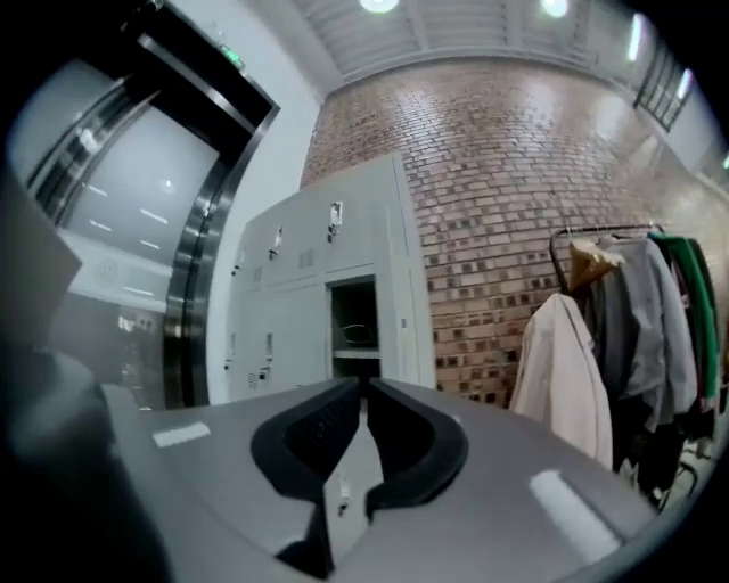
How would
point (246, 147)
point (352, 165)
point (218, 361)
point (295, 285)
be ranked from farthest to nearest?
point (352, 165), point (246, 147), point (218, 361), point (295, 285)

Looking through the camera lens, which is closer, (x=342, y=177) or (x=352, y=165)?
(x=342, y=177)

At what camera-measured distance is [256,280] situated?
68.4 cm

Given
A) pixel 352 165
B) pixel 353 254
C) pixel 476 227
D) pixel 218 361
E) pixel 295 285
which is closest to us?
pixel 353 254

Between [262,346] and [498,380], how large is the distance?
1006 millimetres

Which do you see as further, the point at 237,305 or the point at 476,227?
the point at 476,227

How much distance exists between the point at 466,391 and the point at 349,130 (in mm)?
2399

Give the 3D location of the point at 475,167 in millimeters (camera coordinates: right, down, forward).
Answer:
(701, -778, 855)

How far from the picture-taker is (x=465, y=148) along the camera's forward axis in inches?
35.88

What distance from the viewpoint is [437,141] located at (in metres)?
1.007

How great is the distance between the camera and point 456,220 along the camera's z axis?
0.838m

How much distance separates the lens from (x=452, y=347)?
0.717 meters

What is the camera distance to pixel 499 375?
0.606 meters

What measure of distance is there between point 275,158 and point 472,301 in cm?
177.9

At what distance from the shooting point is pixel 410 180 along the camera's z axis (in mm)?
1005

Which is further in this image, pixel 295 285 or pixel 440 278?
pixel 440 278

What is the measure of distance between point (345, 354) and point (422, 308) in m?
0.255

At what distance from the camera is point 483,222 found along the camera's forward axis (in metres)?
0.778

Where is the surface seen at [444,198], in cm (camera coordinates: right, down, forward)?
(46.1, -53.1, 88.8)

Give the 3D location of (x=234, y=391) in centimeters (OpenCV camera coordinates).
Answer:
(-61.3, 47.5, 61.5)

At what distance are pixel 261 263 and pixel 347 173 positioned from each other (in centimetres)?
53.6

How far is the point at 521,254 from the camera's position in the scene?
2.208 feet

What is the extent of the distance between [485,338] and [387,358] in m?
0.736
